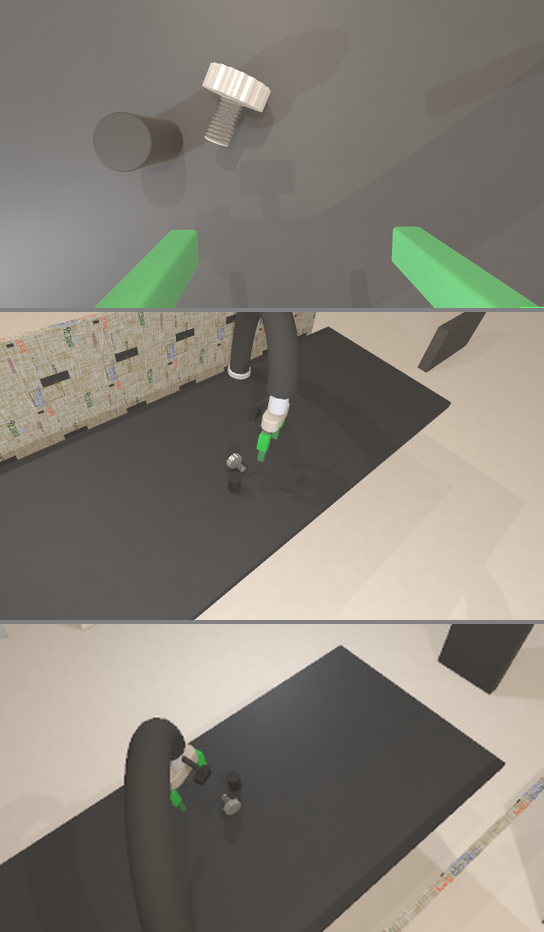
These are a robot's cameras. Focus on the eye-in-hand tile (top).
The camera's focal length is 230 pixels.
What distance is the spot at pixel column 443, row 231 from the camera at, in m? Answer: 0.202
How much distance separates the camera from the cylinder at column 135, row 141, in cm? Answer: 15.0
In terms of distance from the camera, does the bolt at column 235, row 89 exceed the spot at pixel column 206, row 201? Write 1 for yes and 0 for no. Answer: 0
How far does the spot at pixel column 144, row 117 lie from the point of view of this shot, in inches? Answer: 6.3
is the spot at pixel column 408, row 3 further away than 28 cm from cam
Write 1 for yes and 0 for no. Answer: 0
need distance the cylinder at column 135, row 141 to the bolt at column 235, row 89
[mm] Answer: 74
